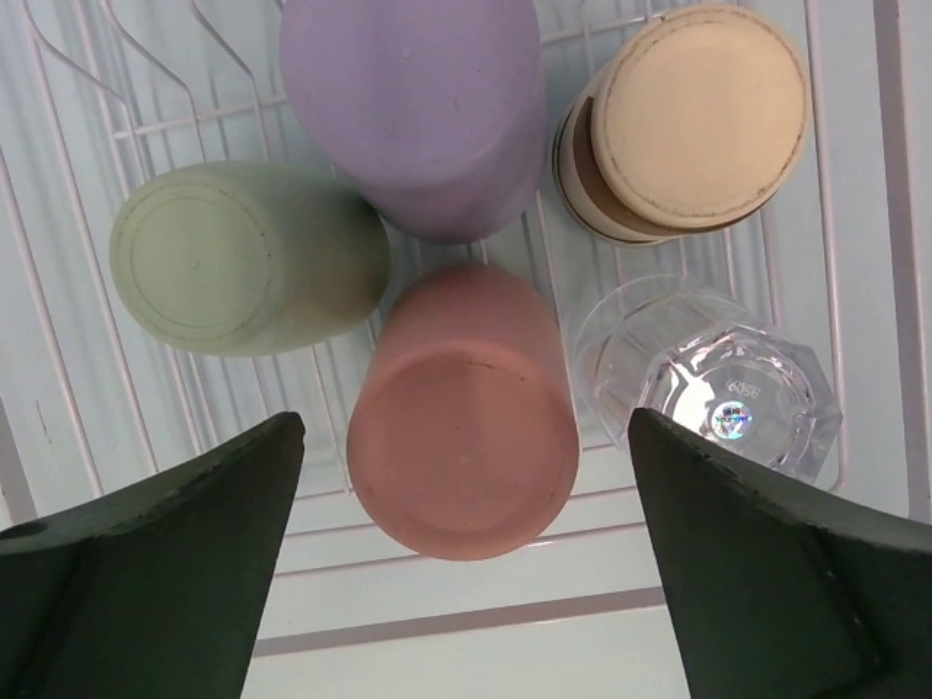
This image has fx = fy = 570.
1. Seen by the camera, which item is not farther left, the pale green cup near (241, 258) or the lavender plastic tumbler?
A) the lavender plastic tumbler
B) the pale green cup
A
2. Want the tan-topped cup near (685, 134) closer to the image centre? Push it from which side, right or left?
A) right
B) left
A
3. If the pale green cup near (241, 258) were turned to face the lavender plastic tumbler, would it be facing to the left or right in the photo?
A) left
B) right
B
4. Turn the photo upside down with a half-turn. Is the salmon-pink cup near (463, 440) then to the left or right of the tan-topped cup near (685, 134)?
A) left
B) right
B
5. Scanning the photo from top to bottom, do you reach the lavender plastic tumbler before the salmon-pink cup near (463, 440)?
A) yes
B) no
A
